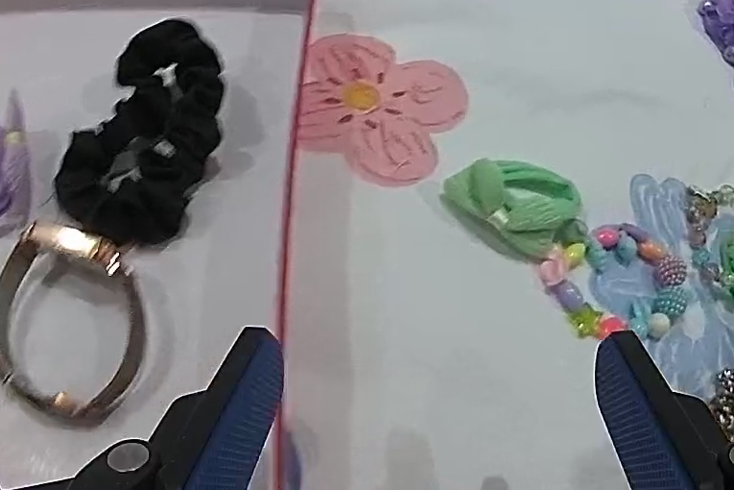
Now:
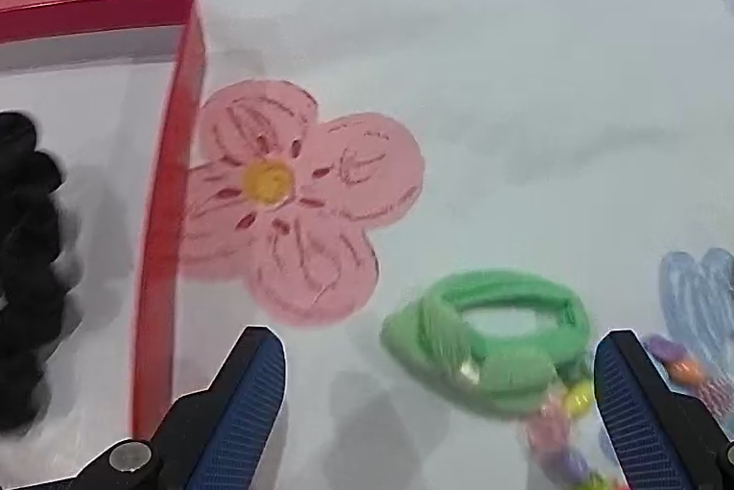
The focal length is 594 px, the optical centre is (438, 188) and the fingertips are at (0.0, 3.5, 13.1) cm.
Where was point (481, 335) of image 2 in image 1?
[510, 194]
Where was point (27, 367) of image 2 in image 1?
[182, 193]
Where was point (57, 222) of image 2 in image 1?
[221, 93]
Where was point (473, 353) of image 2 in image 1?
[504, 203]
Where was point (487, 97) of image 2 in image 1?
[512, 61]
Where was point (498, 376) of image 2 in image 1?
[520, 219]
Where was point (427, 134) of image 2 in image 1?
[471, 79]
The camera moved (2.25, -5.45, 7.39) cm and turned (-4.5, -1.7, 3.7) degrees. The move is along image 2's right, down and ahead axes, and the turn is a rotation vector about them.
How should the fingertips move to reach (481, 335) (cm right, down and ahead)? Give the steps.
In image 1: (510, 194)
Lens distortion: small
With the camera's turn undone = (510, 194) rotated by (4.5, 1.7, -3.7) degrees = (527, 142)
Disparity in y = 142 - 335 = -193 px
Pixels from centre = 142 - 188 = -46 px
Depth = (focal length * move down - pixels from centre * move ahead) / disparity = (594 * (-5.45) - (-46) * 7.39) / (-193) = (-3237.3 - (-339.94)) / (-193) = -2897.36 / (-193) = 15.0 cm
Right of the camera = (x - centre x) * depth / focal length = (481 - 438) * 15.0 / 594 = 1.1 cm
Down from the camera = (y - centre y) * depth / focal length = (335 - 188) * 15.0 / 594 = 3.7 cm
From the fingertips = (right, down, depth) - fingertips = (1.1, 3.7, 15.0) - (0.0, 3.5, 13.1) = (1.1, 0.2, 1.9) cm
Between the fingers? no
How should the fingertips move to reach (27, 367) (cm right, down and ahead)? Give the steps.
In image 1: (182, 193)
Lens distortion: too large to triangulate
Estimated depth ~ 12.0 cm
Right of the camera ~ -10.5 cm
Down from the camera ~ 4.6 cm
From the fingertips = (right, down, depth) - fingertips = (-10.5, 4.6, 12.0) - (0.0, 3.5, 13.1) = (-10.5, 1.1, -1.1) cm
Between the fingers? no
